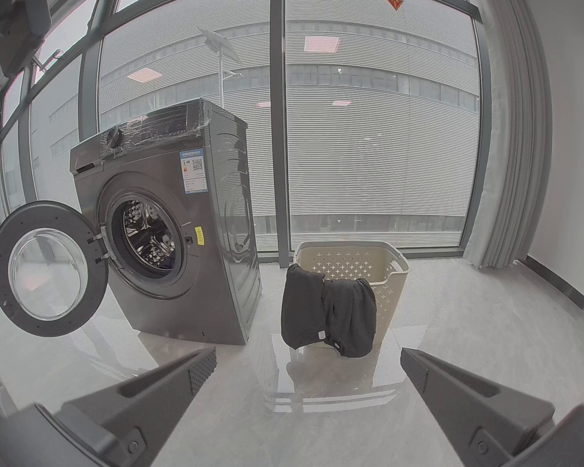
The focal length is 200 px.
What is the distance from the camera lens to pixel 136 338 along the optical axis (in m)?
0.706

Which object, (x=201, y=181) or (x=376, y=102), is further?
(x=376, y=102)

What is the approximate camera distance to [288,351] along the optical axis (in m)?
0.681

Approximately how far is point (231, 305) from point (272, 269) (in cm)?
65.7

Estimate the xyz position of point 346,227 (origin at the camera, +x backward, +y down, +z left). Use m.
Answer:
(-1.344, -0.041, -0.373)

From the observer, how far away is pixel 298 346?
0.581 metres

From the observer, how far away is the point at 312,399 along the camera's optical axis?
1.614 feet

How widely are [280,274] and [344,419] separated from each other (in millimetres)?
869

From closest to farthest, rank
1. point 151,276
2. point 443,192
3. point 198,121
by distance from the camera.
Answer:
point 198,121
point 151,276
point 443,192

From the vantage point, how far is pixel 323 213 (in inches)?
51.65

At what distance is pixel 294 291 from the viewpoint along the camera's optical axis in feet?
1.874

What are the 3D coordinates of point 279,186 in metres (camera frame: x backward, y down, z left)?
(-1.105, -0.263, 0.072)

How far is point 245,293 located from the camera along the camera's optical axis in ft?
2.425

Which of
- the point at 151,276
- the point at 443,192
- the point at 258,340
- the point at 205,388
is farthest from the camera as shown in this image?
the point at 443,192

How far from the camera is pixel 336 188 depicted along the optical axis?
1.248 metres

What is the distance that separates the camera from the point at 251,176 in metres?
1.220

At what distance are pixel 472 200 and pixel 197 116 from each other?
1790mm

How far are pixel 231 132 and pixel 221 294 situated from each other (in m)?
0.524

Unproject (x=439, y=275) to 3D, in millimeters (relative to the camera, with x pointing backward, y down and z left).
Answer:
(-1077, 259, -963)

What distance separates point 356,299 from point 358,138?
100.7cm

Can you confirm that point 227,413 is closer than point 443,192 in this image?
Yes

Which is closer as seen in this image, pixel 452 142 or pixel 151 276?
pixel 151 276

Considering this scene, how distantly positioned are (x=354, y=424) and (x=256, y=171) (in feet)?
4.247
